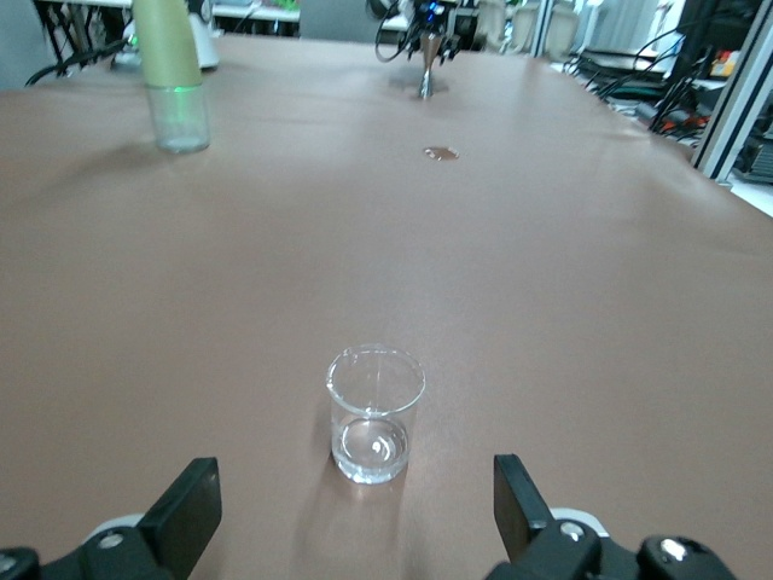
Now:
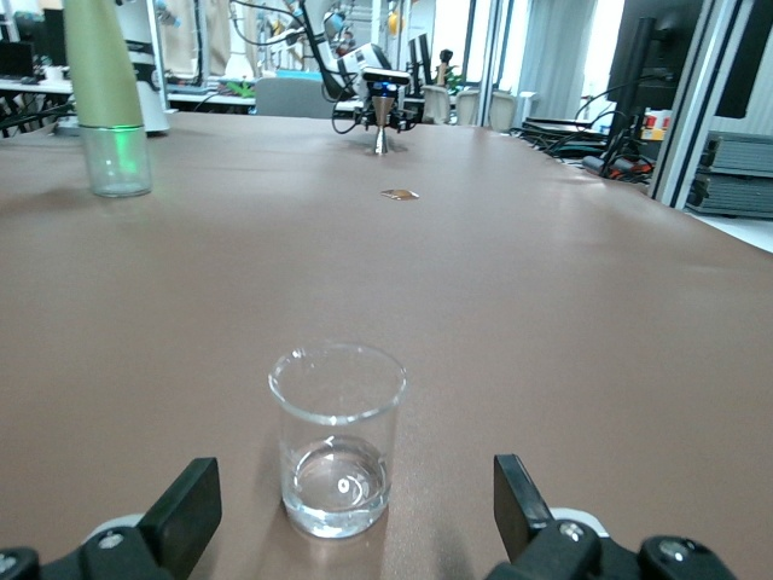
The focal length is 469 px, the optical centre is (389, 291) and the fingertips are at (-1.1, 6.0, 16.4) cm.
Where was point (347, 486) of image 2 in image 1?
[378, 447]
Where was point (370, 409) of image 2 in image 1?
[397, 406]
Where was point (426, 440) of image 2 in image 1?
[441, 412]
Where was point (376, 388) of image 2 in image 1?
[404, 387]
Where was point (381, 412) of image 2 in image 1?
[405, 409]
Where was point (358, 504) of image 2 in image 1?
[386, 461]
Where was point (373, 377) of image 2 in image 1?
[403, 377]
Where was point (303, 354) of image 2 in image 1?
[350, 353]
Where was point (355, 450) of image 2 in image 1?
[386, 420]
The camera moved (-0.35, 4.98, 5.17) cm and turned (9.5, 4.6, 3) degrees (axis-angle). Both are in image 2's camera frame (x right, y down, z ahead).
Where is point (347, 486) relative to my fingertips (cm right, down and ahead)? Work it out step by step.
Same point in image 1: (378, 447)
Lens distortion: small
With the camera's turn undone = (378, 447) rotated by (-9.5, -4.6, -3) degrees = (349, 542)
Parallax in y = 542 − 486 = 56 px
Pixels from centre = 542 − 291 = 251 px
Depth = (focal length × move down − pixels from centre × move ahead) / parallax = (469 × 4.98 − 251 × 5.17) / 56 = (2335.62 − 1297.67) / 56 = 1037.95 / 56 = 18.5 cm
Right of the camera = (x − centre x) × depth / focal length = (347 − 389) × 18.5 / 469 = -1.7 cm
Down from the camera = (y − centre y) × depth / focal length = (486 − 291) × 18.5 / 469 = 7.7 cm
From the fingertips = (right, down, depth) − fingertips = (-1.7, 7.7, 18.5) − (-1.1, 6.0, 16.4) = (-0.6, 1.7, 2.1) cm
Is that point where the fingertips would close? no
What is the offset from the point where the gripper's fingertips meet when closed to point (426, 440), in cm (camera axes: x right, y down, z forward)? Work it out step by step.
Same point in image 1: (441, 412)
Lens distortion: small
With the camera's turn undone = (441, 412) rotated by (-9.5, -4.6, -3) degrees = (414, 496)
Parallax in y = 496 − 440 = 56 px
Pixels from centre = 496 − 291 = 205 px
Depth = (focal length × move down − pixels from centre × move ahead) / parallax = (469 × 4.98 − 205 × 5.17) / 56 = (2335.62 − 1059.85) / 56 = 1275.77 / 56 = 22.8 cm
Right of the camera = (x − centre x) × depth / focal length = (426 − 389) × 22.8 / 469 = 1.8 cm
Down from the camera = (y − centre y) × depth / focal length = (440 − 291) × 22.8 / 469 = 7.2 cm
From the fingertips = (right, down, depth) − fingertips = (1.8, 7.2, 22.8) − (-1.1, 6.0, 16.4) = (2.9, 1.2, 6.4) cm
Is that point where the fingertips would close? no
